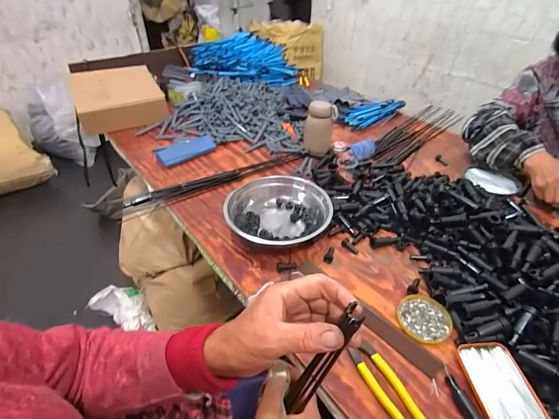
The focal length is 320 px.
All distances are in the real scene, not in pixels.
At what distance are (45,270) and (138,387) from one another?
1725 millimetres

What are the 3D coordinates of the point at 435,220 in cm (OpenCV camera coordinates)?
(32.7, 2.3, 66.6)

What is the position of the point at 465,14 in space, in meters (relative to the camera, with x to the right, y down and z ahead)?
(0.940, -0.987, 1.606)

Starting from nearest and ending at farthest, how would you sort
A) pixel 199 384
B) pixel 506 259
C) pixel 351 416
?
pixel 199 384 → pixel 351 416 → pixel 506 259

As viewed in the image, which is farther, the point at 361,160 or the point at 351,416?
the point at 361,160

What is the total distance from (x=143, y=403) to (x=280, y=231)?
0.42m

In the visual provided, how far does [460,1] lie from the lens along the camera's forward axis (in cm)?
160.3

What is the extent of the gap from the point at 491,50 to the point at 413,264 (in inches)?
61.55

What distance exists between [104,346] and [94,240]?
1693 mm

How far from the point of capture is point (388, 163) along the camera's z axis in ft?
2.92

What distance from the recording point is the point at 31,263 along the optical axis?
1670 millimetres

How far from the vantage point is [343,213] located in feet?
2.33

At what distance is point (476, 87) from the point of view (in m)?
1.73

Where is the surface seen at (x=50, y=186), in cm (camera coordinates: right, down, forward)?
(-150.9, -15.5, 209.0)

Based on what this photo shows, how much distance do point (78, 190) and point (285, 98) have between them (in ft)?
5.44

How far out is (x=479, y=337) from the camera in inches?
18.78

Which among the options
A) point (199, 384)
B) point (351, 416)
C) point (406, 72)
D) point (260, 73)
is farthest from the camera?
point (406, 72)

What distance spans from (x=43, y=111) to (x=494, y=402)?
2886mm

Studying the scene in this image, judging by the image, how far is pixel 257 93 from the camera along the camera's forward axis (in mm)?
1144

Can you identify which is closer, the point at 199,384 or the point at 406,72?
the point at 199,384

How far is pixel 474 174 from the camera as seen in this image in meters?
0.87

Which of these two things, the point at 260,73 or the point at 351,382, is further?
the point at 260,73

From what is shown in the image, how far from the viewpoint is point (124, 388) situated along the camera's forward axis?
33.8 cm
